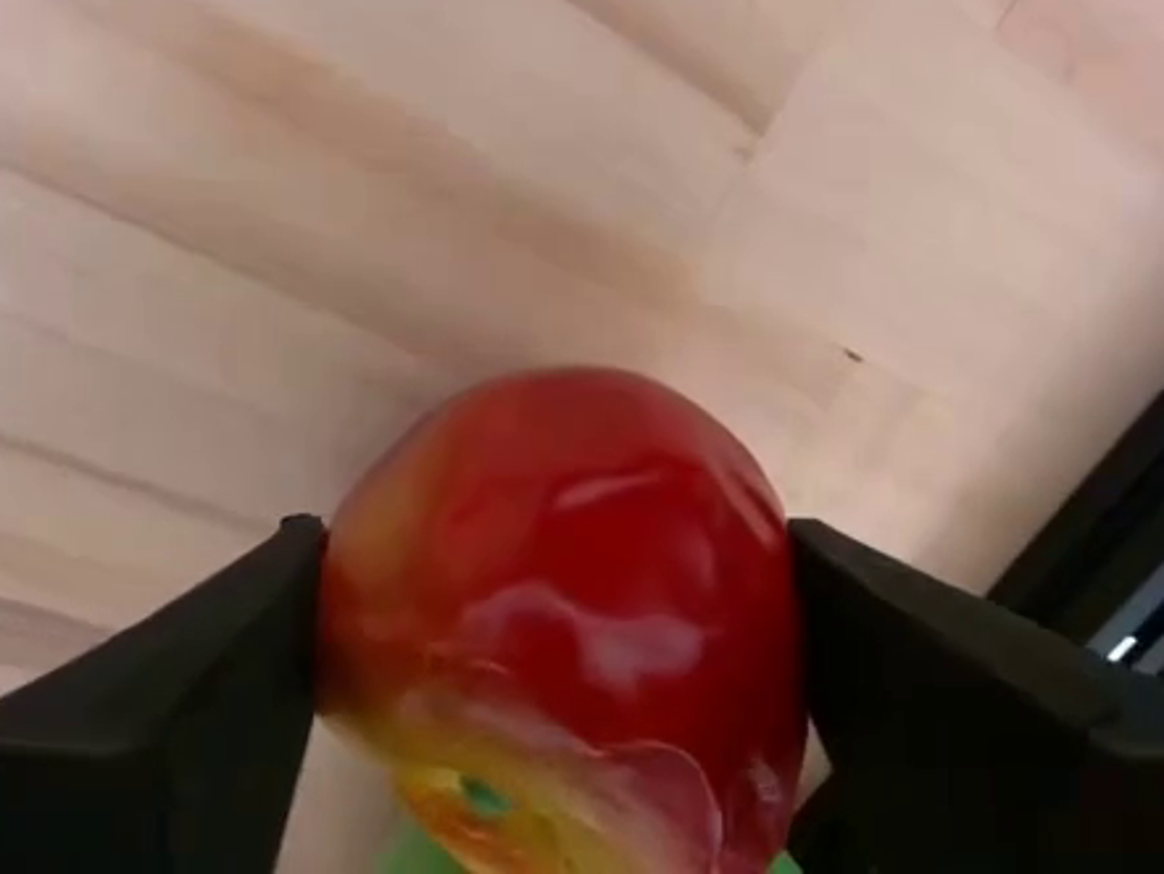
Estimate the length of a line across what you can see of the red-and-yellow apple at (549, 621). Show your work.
Actual size: about 5.2 cm
Opposite edges: (319, 621), (799, 621)
Size in pixels = 799 - 319 = 480 px
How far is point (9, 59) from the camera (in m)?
0.10
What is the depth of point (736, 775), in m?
0.08
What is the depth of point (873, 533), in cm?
15.8
